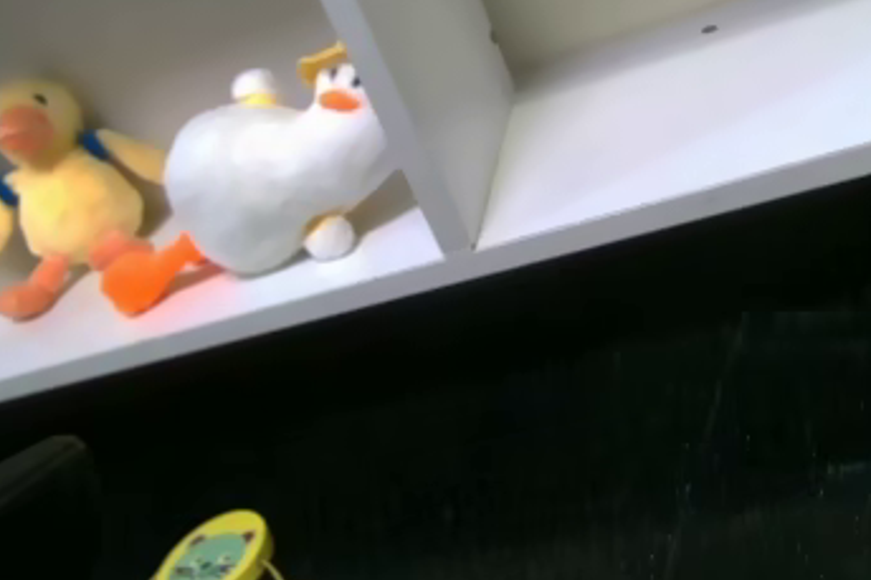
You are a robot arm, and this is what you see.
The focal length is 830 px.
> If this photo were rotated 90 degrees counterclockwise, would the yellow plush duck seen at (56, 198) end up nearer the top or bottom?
Bottom
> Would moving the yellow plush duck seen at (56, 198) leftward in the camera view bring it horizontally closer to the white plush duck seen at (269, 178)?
No
